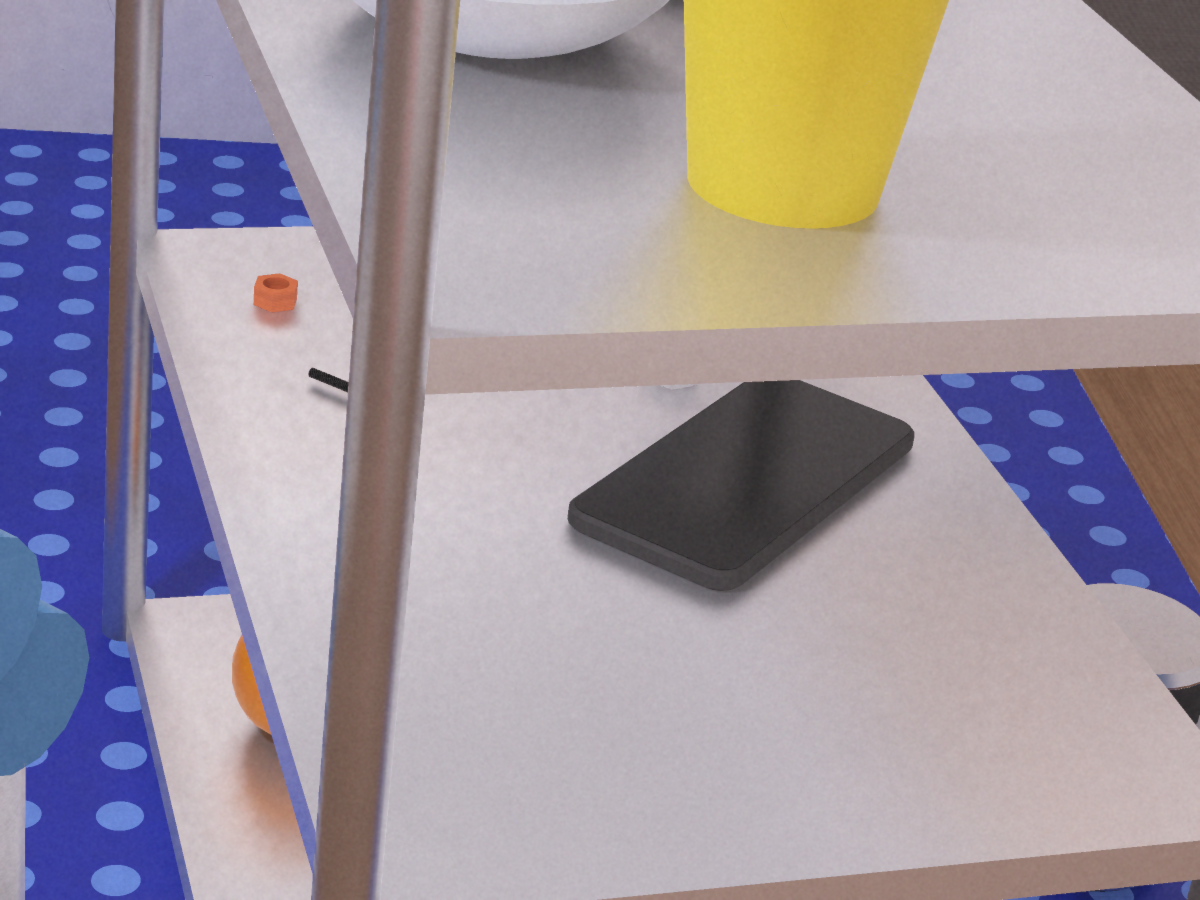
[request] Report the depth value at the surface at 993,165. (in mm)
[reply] 785 mm
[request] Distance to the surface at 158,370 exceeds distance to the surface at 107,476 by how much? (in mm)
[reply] 257 mm
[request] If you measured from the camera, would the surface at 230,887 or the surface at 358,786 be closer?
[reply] the surface at 358,786
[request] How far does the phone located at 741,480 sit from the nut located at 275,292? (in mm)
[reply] 211 mm
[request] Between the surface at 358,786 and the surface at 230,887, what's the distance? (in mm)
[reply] 344 mm
